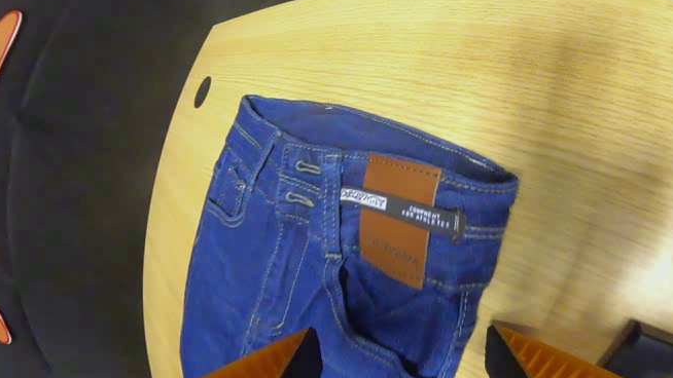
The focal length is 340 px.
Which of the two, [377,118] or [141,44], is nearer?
[377,118]

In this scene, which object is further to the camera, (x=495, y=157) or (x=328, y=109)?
(x=328, y=109)

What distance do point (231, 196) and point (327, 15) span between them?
213 millimetres

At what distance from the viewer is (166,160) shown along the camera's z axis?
51.8 centimetres

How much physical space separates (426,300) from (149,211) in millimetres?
589

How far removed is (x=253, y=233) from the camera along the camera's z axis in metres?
0.26

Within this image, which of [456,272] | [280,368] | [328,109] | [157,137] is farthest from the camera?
[157,137]

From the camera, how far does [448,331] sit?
0.13 metres

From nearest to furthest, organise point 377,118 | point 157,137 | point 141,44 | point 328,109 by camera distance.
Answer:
point 377,118, point 328,109, point 141,44, point 157,137

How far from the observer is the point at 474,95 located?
0.16 m

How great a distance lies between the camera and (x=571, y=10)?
0.12 meters

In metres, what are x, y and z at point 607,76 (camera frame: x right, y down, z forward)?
(0.124, -0.063, 0.106)

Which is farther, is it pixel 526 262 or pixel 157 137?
pixel 157 137

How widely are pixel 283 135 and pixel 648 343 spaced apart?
0.27 metres

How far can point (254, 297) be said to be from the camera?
0.25 m

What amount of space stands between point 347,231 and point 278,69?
0.22m

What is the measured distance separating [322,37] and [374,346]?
10.75 inches

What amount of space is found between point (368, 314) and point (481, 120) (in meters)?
0.13

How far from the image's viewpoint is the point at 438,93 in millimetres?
174

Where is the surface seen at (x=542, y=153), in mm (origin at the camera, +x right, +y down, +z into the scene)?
(94, -20, 129)

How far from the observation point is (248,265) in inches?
10.37

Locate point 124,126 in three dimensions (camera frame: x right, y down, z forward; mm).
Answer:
(-368, -119, 464)

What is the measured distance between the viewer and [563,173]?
0.12 metres
